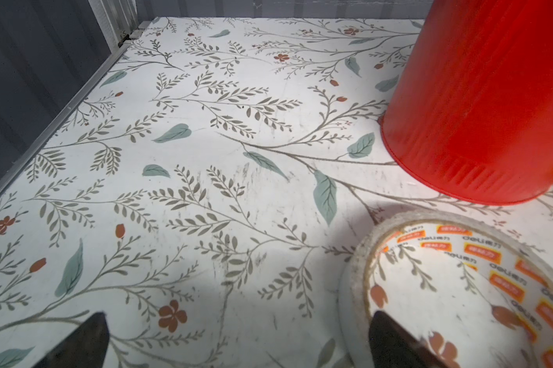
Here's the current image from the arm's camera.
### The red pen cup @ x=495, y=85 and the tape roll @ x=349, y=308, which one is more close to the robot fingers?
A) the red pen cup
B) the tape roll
B)

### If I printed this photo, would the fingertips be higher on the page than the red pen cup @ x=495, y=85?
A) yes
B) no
B)

